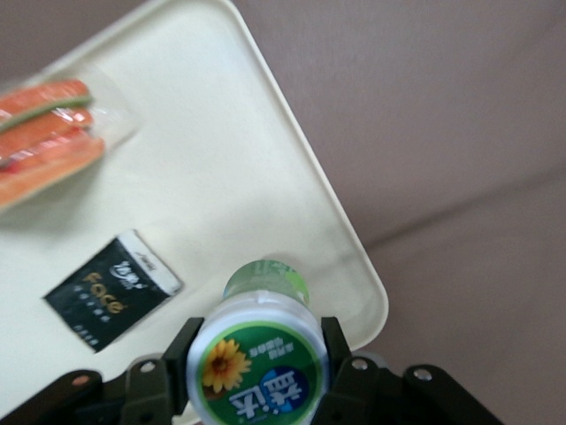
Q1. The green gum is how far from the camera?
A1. 11.9 cm

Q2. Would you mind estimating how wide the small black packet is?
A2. 5.2 cm

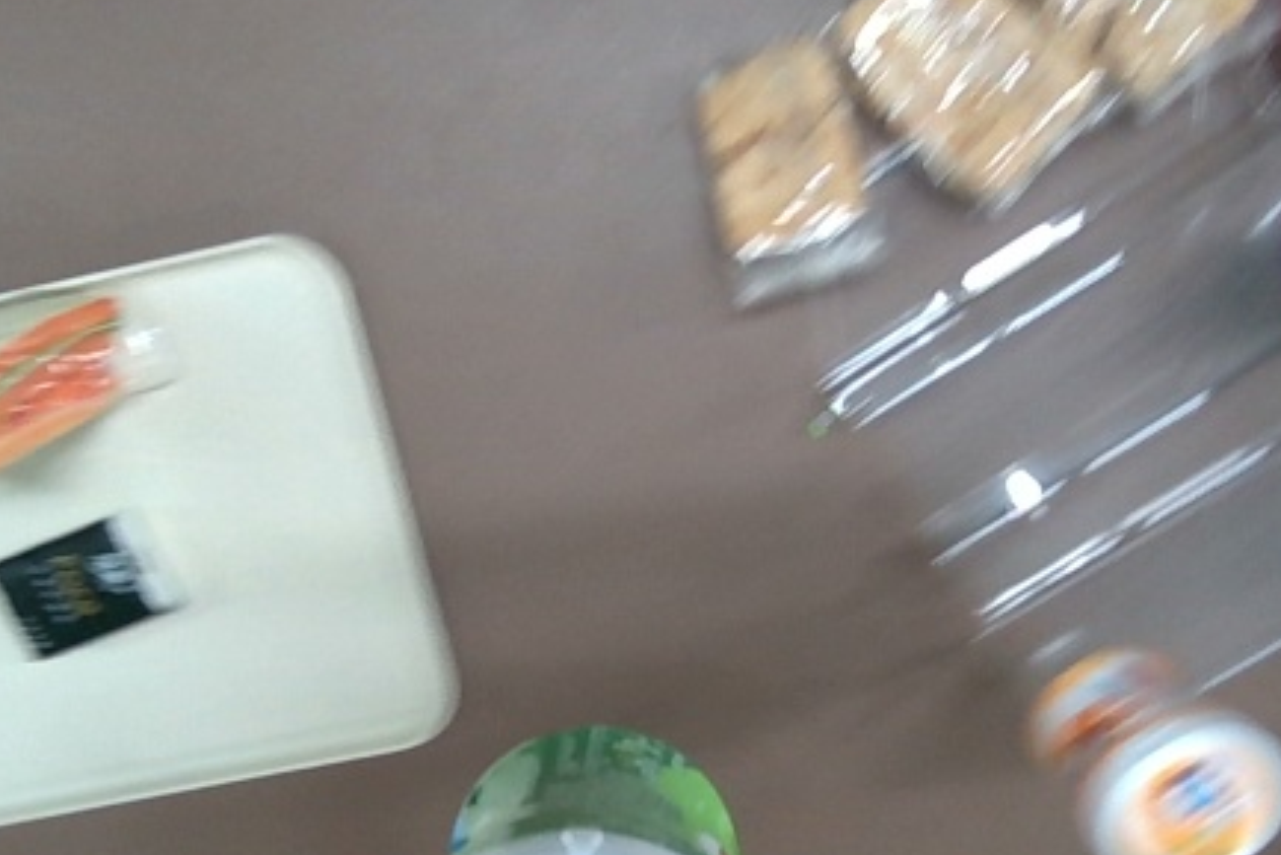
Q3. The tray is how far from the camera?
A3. 58.0 cm

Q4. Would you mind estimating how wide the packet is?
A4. 5.4 cm

